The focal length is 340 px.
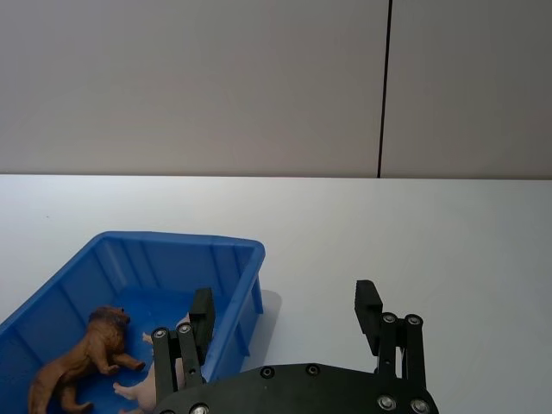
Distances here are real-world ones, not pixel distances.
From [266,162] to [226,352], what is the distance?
366 mm

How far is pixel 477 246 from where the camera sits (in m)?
0.378

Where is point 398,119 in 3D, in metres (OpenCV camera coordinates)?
(0.175, -0.125, 0.480)

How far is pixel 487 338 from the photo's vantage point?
0.932ft

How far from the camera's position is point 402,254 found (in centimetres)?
38.0

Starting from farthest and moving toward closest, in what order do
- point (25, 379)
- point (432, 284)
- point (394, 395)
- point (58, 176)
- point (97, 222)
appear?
point (58, 176), point (97, 222), point (432, 284), point (25, 379), point (394, 395)

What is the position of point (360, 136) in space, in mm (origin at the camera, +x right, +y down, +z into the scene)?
(128, -105, 505)

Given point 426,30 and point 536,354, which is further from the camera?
point 426,30

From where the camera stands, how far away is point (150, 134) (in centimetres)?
57.2

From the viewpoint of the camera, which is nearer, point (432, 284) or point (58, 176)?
point (432, 284)

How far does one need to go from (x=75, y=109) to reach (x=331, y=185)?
0.448m

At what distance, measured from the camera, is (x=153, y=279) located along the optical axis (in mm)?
358

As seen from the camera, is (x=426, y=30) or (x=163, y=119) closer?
(x=426, y=30)

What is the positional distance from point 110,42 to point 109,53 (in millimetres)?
17

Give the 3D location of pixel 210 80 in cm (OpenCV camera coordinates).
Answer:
(-9.6, -18.8, 50.1)

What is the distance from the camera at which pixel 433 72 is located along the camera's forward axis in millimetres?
437

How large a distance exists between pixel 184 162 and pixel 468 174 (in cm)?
45.7

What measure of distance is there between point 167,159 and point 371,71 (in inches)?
14.20

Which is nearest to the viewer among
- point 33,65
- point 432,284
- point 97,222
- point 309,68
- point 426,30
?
point 432,284

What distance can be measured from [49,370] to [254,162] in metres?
0.393

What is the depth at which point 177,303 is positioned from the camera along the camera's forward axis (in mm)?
349

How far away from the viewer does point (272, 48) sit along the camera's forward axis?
1.516 feet

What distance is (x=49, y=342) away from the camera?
0.925 ft
